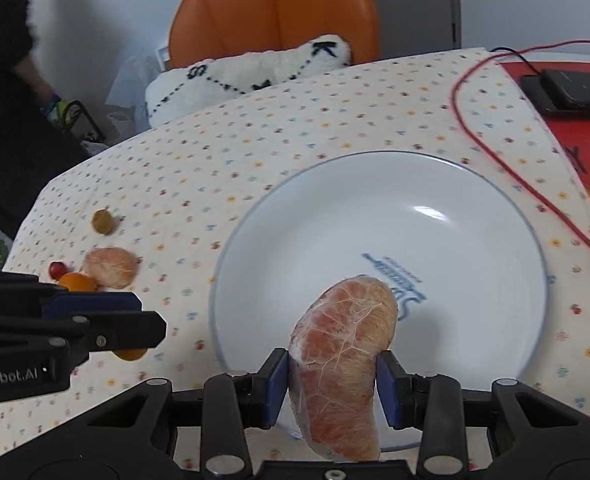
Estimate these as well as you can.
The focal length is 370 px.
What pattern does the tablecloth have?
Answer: It has small, multicoloured motifs scattered over a pale cream background.
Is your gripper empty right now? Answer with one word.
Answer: No
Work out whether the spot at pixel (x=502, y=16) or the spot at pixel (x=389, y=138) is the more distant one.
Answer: spot at pixel (x=502, y=16)
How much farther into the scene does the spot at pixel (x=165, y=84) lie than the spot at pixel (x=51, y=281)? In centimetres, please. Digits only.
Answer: 35.7
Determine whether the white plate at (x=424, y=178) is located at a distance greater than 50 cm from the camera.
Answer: No
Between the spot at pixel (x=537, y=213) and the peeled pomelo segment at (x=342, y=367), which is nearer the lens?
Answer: peeled pomelo segment at (x=342, y=367)
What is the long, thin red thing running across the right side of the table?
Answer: It is a red cable.
